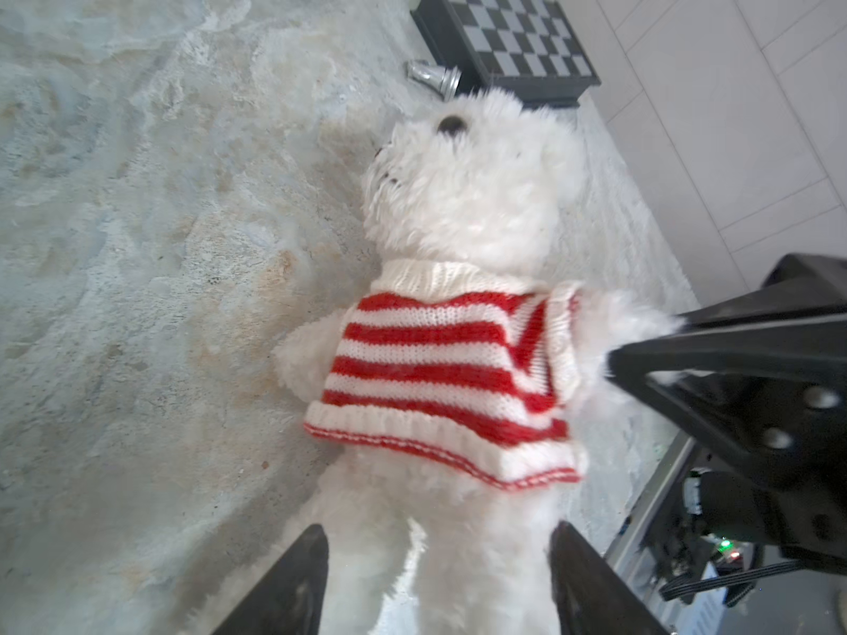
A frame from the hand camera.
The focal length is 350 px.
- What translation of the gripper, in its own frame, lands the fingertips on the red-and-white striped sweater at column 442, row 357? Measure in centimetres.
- The red-and-white striped sweater is 0.3 cm to the right, 1.4 cm up and 6.8 cm forward.
